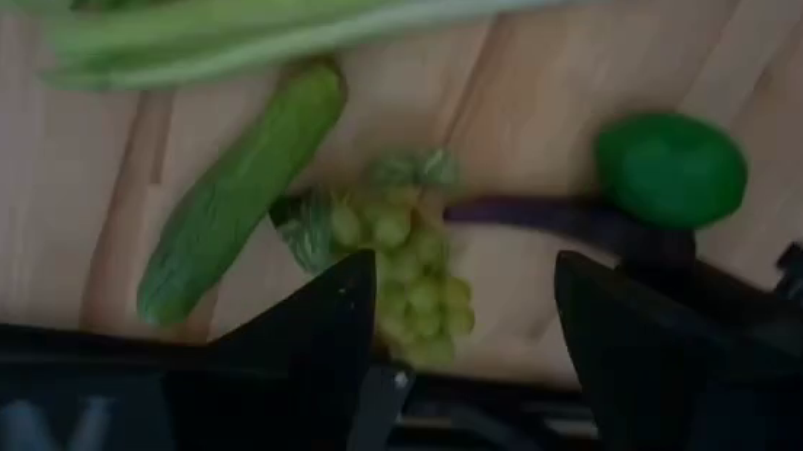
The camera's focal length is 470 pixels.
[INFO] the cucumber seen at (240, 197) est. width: 3.3 cm
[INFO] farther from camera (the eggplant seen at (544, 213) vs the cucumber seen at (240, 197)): The eggplant
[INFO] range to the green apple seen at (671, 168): 25.7 cm
